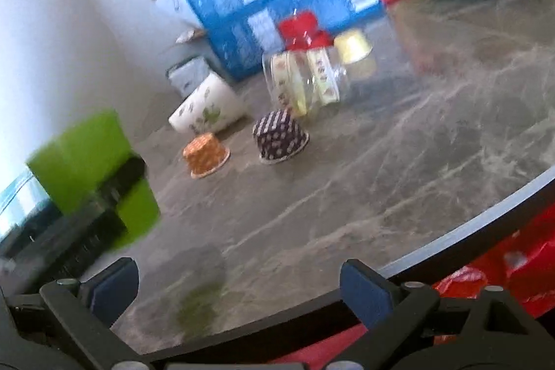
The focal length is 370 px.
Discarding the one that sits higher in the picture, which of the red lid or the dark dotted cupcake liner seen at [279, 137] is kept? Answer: the dark dotted cupcake liner
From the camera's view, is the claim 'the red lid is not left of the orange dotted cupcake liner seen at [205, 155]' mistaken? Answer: no
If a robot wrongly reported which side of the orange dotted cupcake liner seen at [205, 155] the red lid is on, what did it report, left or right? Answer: left
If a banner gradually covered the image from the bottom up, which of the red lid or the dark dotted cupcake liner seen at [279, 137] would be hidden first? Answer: the dark dotted cupcake liner
